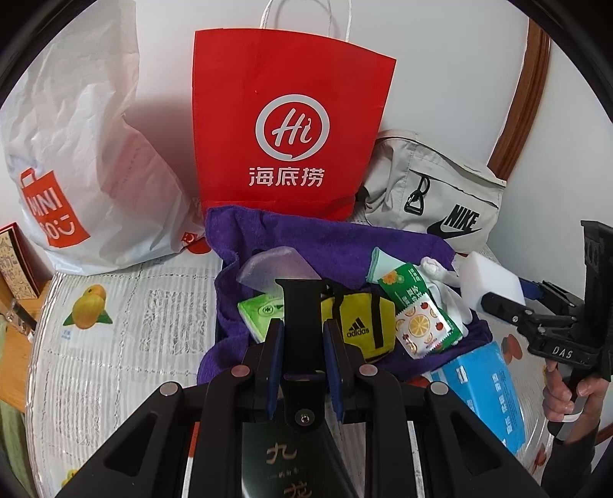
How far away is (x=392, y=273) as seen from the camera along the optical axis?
293mm

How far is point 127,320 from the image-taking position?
20.9cm

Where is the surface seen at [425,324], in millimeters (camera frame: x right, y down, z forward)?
(147, 70, 249)

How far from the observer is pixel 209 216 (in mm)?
280

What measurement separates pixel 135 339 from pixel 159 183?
0.575 ft

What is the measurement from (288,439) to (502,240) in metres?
0.740

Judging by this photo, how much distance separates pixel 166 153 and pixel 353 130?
27.0cm

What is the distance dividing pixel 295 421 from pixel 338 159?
0.925 feet

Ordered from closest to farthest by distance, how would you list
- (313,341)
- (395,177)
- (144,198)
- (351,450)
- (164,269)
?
(313,341), (351,450), (144,198), (164,269), (395,177)

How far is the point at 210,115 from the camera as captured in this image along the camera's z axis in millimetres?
199

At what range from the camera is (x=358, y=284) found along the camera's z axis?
297mm

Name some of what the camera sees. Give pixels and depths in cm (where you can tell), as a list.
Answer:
- fruit-print tablecloth (115, 325): 20.0 cm
- green tissue pack (261, 312): 20.7 cm
- towel (345, 237): 32.7 cm
- red paper bag (287, 126): 22.9 cm
- white Miniso bag (76, 153)
- black strap (300, 306): 12.9 cm

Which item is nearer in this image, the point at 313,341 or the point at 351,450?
the point at 313,341

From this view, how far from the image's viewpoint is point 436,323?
24.7 cm

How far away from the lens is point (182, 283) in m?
0.257

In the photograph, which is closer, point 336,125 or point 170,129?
point 336,125

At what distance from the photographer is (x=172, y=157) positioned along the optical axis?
11.39 inches

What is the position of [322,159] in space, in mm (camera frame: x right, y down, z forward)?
(24, -133, 271)
